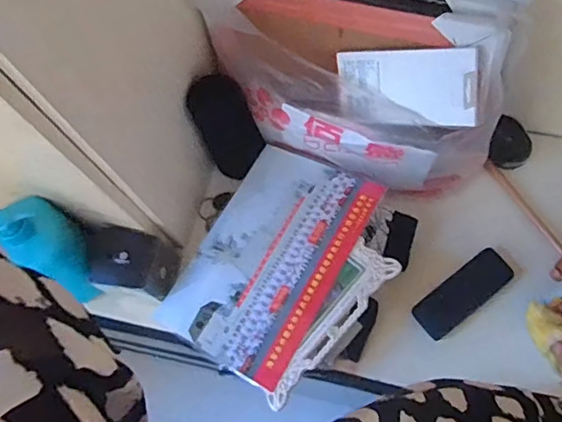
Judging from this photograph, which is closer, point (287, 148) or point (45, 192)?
point (45, 192)

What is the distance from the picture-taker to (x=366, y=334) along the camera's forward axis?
713mm

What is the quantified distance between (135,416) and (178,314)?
55.1 cm

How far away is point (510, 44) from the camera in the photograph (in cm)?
56.8

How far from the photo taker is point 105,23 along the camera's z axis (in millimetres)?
625

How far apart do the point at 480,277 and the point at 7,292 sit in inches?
26.08

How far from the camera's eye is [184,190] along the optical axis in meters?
0.794

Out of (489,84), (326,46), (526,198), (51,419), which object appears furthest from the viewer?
(526,198)

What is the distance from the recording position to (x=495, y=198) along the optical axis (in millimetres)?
776

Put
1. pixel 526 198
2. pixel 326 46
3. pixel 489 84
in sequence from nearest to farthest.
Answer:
pixel 489 84 < pixel 326 46 < pixel 526 198

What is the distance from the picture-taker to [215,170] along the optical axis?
855 mm

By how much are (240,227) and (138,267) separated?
14.5 centimetres

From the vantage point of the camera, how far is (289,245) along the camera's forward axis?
72.2 cm

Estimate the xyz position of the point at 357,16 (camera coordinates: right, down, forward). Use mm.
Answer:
(92, -235, 629)

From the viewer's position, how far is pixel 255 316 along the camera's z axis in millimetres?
700

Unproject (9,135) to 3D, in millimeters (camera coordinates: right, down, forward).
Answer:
(-282, -80, 598)

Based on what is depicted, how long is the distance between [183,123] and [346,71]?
0.790 feet

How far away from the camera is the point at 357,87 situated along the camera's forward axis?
673 millimetres

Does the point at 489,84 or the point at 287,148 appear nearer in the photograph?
the point at 489,84

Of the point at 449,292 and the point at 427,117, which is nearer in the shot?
the point at 427,117

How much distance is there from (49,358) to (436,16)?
1.868 ft

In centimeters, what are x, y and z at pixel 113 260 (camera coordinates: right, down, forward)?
(-21.8, 6.5, 73.6)

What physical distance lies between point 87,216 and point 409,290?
0.441 m
